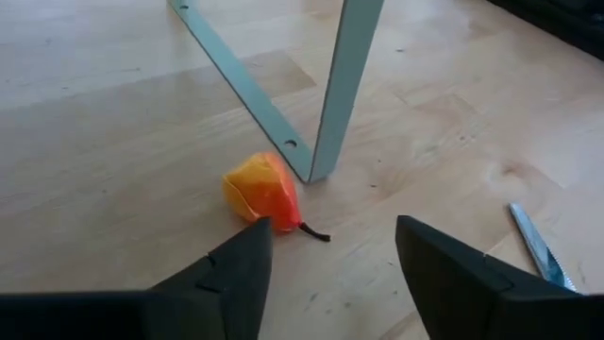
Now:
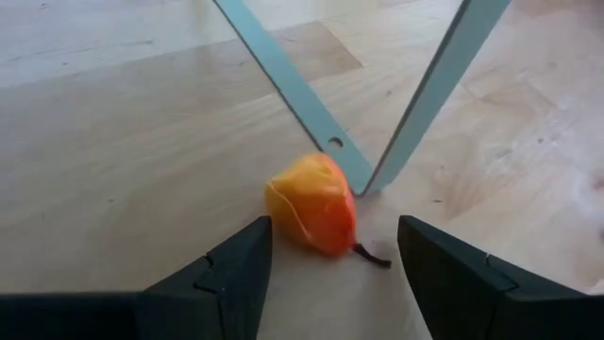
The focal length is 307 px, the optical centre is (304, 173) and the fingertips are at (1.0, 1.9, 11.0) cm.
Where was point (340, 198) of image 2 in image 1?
[278, 185]
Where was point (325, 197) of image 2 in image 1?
[265, 185]
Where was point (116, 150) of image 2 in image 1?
[107, 154]
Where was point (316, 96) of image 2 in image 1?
[277, 109]
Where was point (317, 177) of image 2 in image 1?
[259, 170]
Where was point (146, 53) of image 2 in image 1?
[135, 78]
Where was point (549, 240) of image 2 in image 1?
[463, 212]
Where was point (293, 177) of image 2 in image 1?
[241, 170]
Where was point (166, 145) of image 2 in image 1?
[149, 149]
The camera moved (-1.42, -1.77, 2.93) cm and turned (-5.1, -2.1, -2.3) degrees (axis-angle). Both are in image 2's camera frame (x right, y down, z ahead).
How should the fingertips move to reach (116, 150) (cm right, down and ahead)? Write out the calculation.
Same point in image 1: (107, 154)
Lens distortion: small
Without the rotation = (107, 154) rotated by (5.1, 2.1, 2.3) degrees = (122, 119)
Shift in y = 119 − 150 = -31 px
Pixels from centre = 119 − 173 = -54 px
Depth = (focal length × move down − pixels from centre × move ahead) ÷ shift = (307 × (-1.77) − (-54) × 2.93) ÷ (-31) = (-543.39 − (-158.22)) ÷ (-31) = -385.17 ÷ (-31) = 12.4 cm
Right of the camera = (x − centre x) × depth ÷ focal length = (116 − 304) × 12.4 ÷ 307 = -7.6 cm
Down from the camera = (y − centre y) × depth ÷ focal length = (150 − 173) × 12.4 ÷ 307 = -0.9 cm
From the fingertips = (right, down, depth) − fingertips = (-7.6, -0.9, 12.4) − (1.0, 1.9, 11.0) = (-8.6, -2.8, 1.4) cm
If I closed now, would that point be between the fingertips? no
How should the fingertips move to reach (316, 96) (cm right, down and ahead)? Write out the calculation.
Same point in image 1: (277, 109)
Lens distortion: small
Without the rotation = (277, 109) rotated by (5.1, 2.1, 2.3) degrees = (291, 79)
Shift in x = 291 − 316 = -25 px
Pixels from centre = 291 − 304 = -13 px
Depth = (focal length × move right − pixels from centre × move ahead) ÷ shift = (307 × (-1.42) − (-13) × 2.93) ÷ (-25) = (-435.94 − (-38.09)) ÷ (-25) = -397.85 ÷ (-25) = 15.9 cm
Right of the camera = (x − centre x) × depth ÷ focal length = (316 − 304) × 15.9 ÷ 307 = 0.6 cm
Down from the camera = (y − centre y) × depth ÷ focal length = (96 − 173) × 15.9 ÷ 307 = -4.0 cm
From the fingertips = (right, down, depth) − fingertips = (0.6, -4.0, 15.9) − (1.0, 1.9, 11.0) = (-0.4, -5.9, 4.9) cm
If I closed now, would that point be between the fingertips? no
